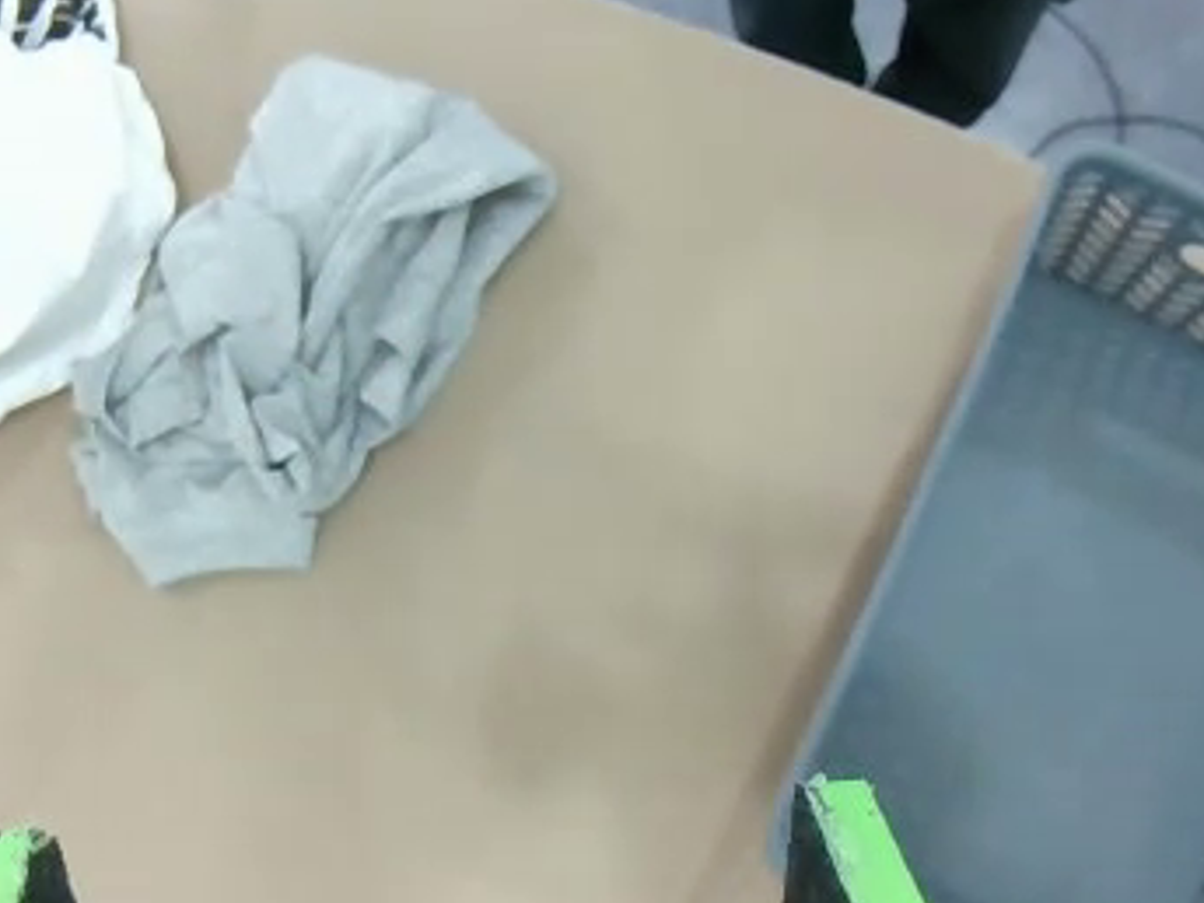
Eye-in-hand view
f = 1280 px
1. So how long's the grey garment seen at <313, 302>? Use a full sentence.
The longest measurement of the grey garment seen at <313, 302> is around 263 mm.
